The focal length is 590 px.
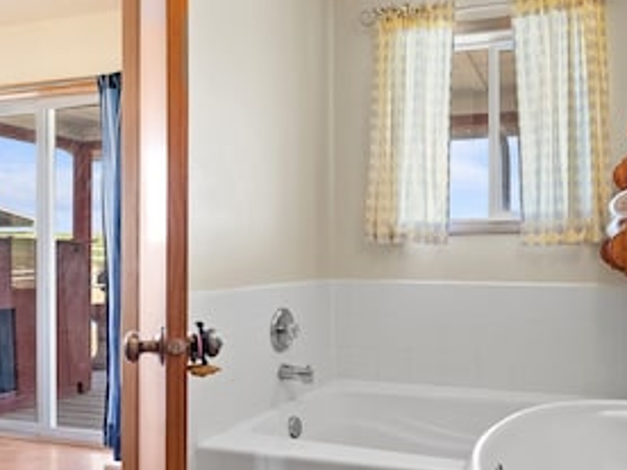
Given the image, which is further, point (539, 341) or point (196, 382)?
point (539, 341)

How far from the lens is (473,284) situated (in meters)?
2.63

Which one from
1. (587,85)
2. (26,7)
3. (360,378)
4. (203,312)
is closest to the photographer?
(203,312)

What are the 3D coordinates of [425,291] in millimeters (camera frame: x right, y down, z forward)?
(549, 272, 2734)

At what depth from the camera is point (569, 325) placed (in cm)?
243

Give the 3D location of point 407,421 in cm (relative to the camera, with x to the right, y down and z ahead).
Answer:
(43, 83, 255)

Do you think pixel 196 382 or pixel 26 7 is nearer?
pixel 196 382

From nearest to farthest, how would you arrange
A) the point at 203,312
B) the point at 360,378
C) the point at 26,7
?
the point at 203,312 → the point at 360,378 → the point at 26,7

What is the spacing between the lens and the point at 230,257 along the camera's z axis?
7.33 ft

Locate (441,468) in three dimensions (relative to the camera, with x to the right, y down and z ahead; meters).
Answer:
(0.39, 0.69, 1.67)

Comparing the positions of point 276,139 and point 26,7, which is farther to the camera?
point 26,7

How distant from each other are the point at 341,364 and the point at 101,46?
91.7 inches

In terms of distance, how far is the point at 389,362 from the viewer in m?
2.78

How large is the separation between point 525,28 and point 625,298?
1267 millimetres

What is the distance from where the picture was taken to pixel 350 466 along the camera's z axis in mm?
1783

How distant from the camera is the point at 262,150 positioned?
2461 mm

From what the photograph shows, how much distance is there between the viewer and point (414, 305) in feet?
9.03

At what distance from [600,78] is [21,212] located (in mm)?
3518

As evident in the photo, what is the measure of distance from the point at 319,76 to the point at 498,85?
85 centimetres

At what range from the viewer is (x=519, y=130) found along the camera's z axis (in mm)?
2618

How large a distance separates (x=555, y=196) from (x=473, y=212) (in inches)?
15.6

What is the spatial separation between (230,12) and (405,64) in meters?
0.86

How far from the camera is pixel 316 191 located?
2.88m
